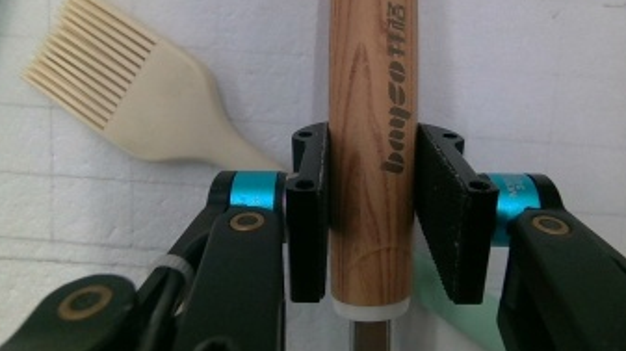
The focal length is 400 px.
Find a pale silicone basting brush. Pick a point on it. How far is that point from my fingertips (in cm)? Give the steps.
Where the fingertips would meet: at (368, 165), depth ≈ 11.4 cm
Pale silicone basting brush: at (136, 88), depth ≈ 10.9 cm
Forward = object depth − fingertip depth = 10.9 − 11.4 = -0.5 cm
Right of the fingertips ≈ -6.3 cm
Down from the fingertips ≈ -2.1 cm
Straight-line distance = √(forward² + right² + down²) = √((-0.5)² + (-6.3)² + (-2.1)²) = 6.7 cm
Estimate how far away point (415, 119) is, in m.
0.09
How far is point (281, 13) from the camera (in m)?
0.11
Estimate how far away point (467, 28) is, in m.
0.11
